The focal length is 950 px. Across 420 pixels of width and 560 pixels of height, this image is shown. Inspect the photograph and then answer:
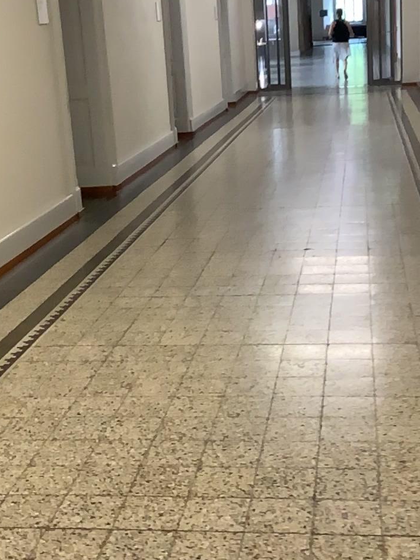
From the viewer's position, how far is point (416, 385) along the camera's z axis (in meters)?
3.80

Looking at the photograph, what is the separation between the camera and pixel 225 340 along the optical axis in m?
4.45

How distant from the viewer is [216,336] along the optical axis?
4.52 meters

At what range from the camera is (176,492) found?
3.09 meters

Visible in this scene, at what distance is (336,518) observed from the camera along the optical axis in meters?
2.87

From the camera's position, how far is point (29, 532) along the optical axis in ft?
9.53

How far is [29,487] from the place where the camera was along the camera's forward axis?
10.4 ft

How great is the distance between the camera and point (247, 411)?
366 cm
